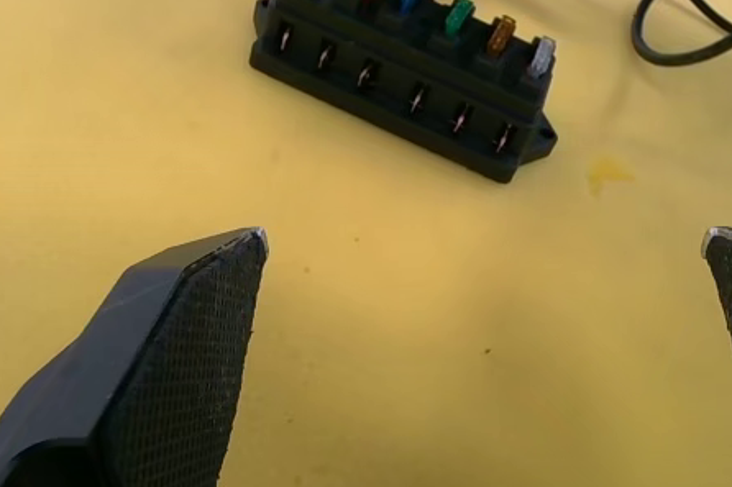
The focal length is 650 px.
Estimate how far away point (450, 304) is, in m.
0.18
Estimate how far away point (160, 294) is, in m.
0.07
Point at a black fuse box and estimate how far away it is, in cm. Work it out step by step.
Location: (383, 64)
Edge pixels: (381, 127), (438, 4)
Apparent size = √((438 - 381)² + (127 - 4)²) = 136 px
True size ≈ 4.5 cm
Distance = focal length × true size / apparent size = 650 × 4.5 / 136 = 21.5 cm
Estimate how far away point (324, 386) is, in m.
0.15
